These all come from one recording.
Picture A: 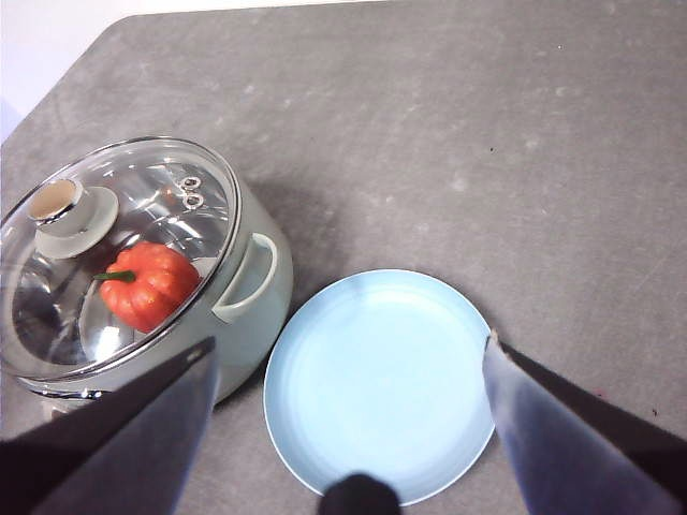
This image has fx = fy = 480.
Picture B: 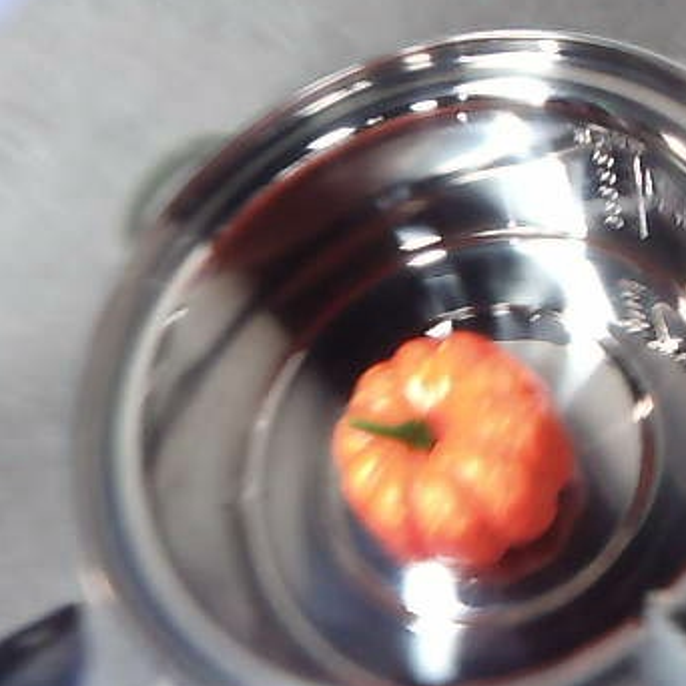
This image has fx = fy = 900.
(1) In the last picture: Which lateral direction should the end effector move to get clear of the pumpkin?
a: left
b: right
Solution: a
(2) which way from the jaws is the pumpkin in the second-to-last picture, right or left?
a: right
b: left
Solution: b
